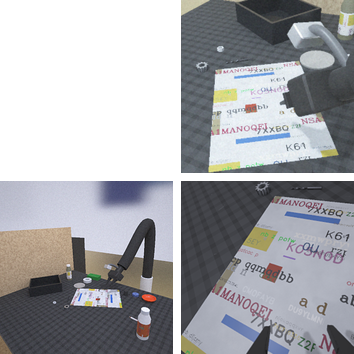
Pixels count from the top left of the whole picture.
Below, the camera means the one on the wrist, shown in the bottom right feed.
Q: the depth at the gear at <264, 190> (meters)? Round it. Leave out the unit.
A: 0.28
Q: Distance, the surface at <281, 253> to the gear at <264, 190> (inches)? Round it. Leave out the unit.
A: 6
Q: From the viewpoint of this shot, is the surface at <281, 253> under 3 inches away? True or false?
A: false
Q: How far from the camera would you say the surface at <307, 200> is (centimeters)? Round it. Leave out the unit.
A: 24
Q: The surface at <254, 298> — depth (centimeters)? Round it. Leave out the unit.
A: 19
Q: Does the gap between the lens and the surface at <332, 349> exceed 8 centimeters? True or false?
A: true
